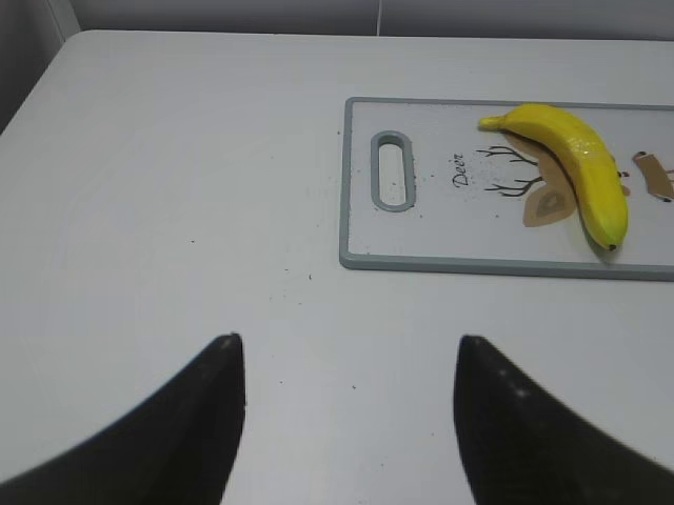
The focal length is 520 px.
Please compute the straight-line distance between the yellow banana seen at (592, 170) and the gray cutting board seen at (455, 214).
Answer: 12.1 cm
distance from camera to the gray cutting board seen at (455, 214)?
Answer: 45.6 cm
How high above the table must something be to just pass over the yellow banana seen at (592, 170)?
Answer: 4.1 cm
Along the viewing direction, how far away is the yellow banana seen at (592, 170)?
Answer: 44.7 cm
